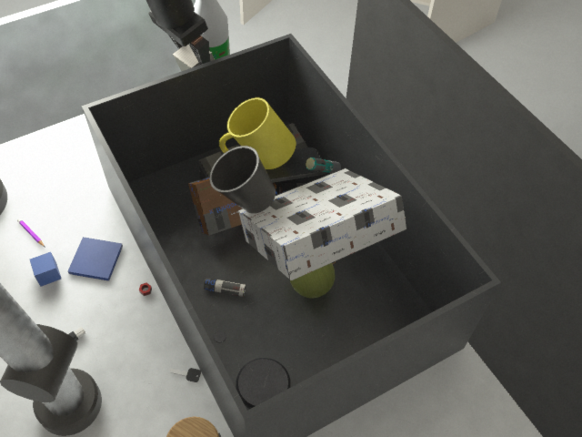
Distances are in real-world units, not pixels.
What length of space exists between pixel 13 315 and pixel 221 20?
0.72m

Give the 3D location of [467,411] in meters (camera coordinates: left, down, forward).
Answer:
(-0.278, 0.302, 1.032)

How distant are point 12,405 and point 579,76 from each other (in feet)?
7.29

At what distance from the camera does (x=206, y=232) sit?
115.2 cm

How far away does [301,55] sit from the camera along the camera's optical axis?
118.9cm

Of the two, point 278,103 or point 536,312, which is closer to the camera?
point 278,103

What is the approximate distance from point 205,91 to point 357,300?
1.532 feet

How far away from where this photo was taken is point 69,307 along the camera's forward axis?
112.2 cm

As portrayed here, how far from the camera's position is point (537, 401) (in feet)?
5.25

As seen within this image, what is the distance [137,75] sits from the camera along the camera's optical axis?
5.331 feet

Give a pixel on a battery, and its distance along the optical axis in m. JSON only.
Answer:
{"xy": [225, 287], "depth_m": 1.125}

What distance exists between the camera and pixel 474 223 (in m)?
1.53

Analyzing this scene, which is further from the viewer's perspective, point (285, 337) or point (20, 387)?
point (285, 337)

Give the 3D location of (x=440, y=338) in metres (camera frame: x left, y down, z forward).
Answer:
(-0.221, 0.177, 0.971)

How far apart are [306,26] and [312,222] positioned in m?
1.76

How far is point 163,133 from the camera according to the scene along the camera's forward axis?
1225mm

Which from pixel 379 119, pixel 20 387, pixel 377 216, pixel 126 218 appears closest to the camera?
pixel 20 387

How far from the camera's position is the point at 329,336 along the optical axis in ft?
3.60
